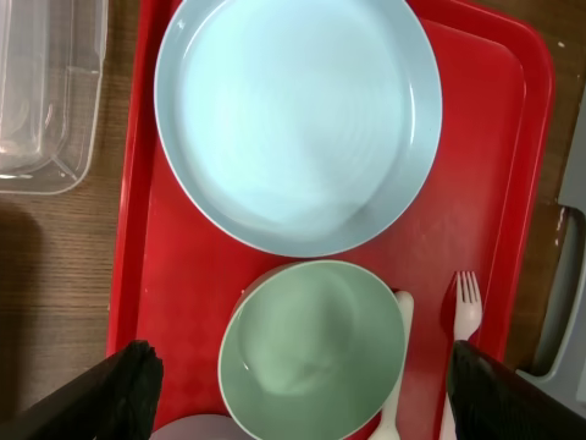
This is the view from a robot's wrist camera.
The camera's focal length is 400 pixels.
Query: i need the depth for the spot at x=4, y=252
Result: about 0.225 metres
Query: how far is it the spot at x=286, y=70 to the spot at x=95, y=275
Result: about 0.173 metres
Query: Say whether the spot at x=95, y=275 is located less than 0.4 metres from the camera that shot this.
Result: yes
